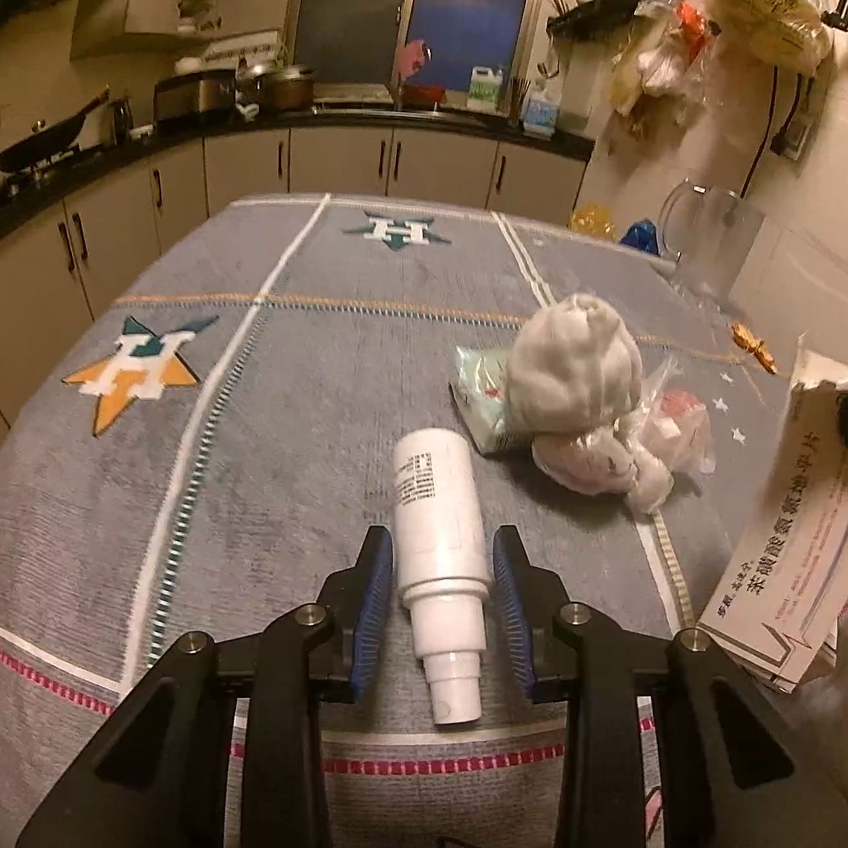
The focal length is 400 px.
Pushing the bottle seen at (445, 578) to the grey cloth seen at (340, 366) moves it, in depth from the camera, farther
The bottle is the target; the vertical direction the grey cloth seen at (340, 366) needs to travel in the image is down.
